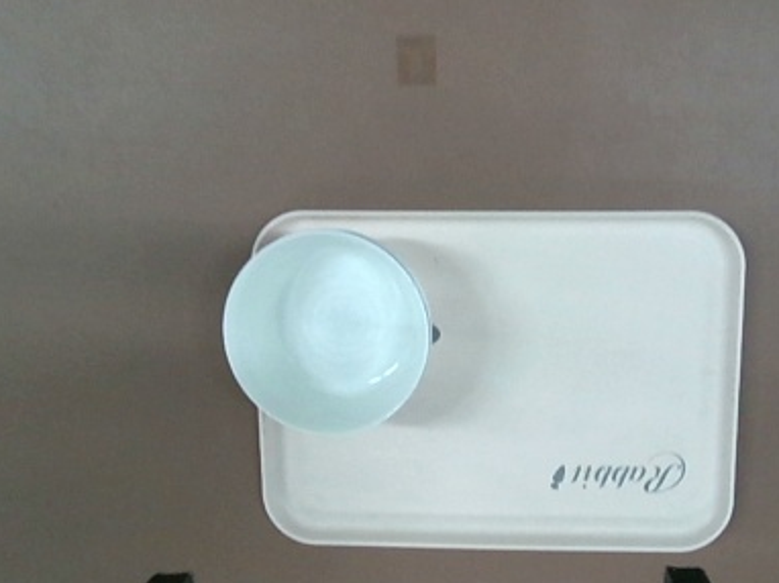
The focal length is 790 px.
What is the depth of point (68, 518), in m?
0.537
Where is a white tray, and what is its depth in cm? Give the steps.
Pixel: (569, 418)
Opposite edges: (500, 213), (500, 547)
Size in pixels = 547 - 213 = 334 px
Actual size ≈ 22.0 cm
Distance = focal length × actual size / size in pixels = 790 × 22.0 / 334 = 52.0 cm
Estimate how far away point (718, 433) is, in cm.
50.3
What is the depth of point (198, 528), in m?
0.533
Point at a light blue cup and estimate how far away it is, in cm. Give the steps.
Pixel: (325, 316)
Opposite edges: (327, 231), (327, 431)
Size in pixels = 431 - 231 = 200 px
Actual size ≈ 11.7 cm
Distance = focal length × actual size / size in pixels = 790 × 11.7 / 200 = 46.2 cm
